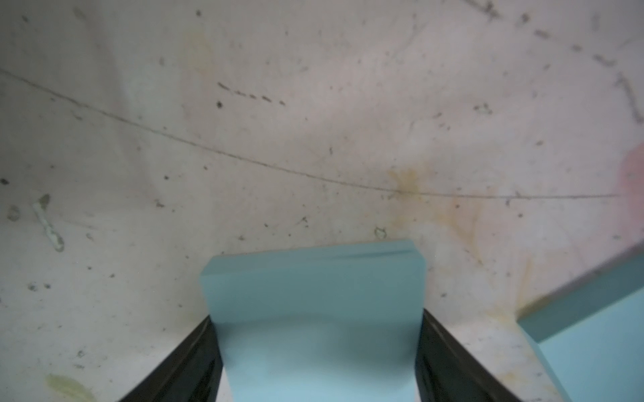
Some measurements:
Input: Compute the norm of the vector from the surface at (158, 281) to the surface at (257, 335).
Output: 4.5 cm
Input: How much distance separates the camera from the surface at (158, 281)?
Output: 9.1 cm
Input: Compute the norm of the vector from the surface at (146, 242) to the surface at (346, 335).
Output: 8.3 cm
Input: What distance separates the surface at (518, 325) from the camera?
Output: 9.7 cm
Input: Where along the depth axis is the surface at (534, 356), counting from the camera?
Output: 10.3 cm
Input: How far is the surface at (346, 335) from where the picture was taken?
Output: 8.5 cm
